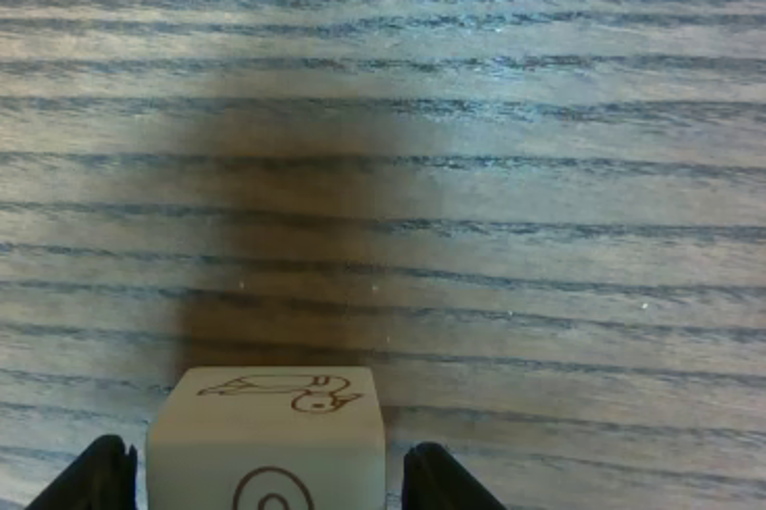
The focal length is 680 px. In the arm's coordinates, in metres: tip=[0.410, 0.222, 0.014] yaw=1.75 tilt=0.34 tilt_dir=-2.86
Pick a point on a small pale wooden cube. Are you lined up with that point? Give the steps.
Small pale wooden cube: at (259, 461)
Where the gripper would land: (284, 476)
Error right in the image ≈ -0.003 m
Error up in the image ≈ 0.009 m
Image right, in the arm's axes = (cos(yaw), sin(yaw)) = (cos(1.75), sin(1.75)) = (-0.178, 0.984)
Image up, in the arm's axes = (-sin(yaw), cos(yaw)) = (-0.984, -0.178)
Move = error right × image right + error up × image up = -0.003 × (-0.178, 0.984) + 0.009 × (-0.984, -0.178) = (-0.008, -0.005) m
Goal = tip + move = (0.410, 0.222) + (-0.008, -0.005) = (0.402, 0.217) m
Distance to move = √((-0.008)² + (-0.005)²) = 0.009 m
Lined up (within 0.02 m)? 0.009 < 0.02, so yes
